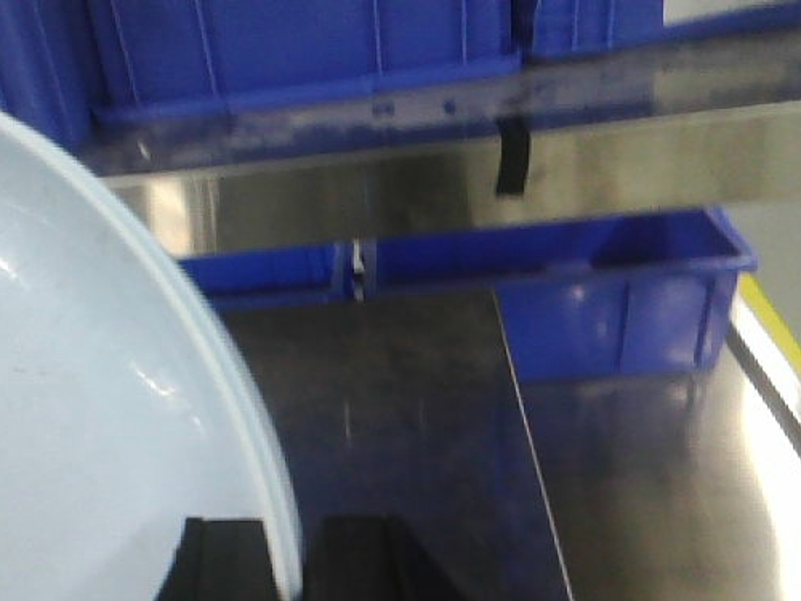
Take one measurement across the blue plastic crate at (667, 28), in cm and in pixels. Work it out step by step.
Actual size ≈ 19.5 cm
Edges: (516, 28), (760, 28)
Size in pixels = 760 − 516 = 244 px
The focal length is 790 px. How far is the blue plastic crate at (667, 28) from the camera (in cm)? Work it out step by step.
Depth = focal length × actual size / size in pixels = 790 × 19.5 / 244 = 63.1 cm
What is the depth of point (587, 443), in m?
0.996
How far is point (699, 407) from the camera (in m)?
1.009
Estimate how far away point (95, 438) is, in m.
0.154
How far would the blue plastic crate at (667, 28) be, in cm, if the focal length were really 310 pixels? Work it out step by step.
Depth = focal length × actual size / size in pixels = 310 × 19.5 / 244 = 24.8 cm
